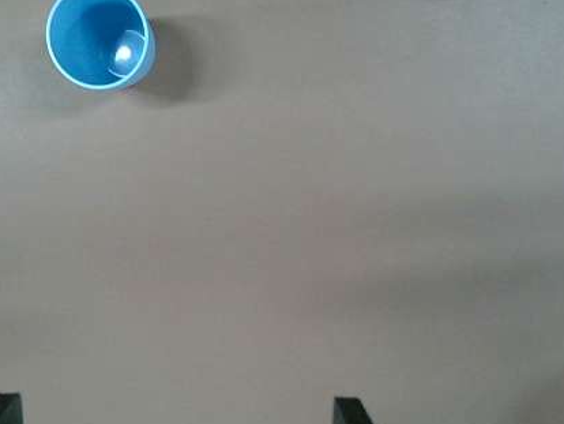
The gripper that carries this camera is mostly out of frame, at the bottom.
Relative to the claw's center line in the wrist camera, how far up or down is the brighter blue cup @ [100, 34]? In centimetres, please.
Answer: 18.8 cm up
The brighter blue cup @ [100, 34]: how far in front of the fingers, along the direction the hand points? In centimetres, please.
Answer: 33.8 cm
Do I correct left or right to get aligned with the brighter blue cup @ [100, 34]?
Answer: left
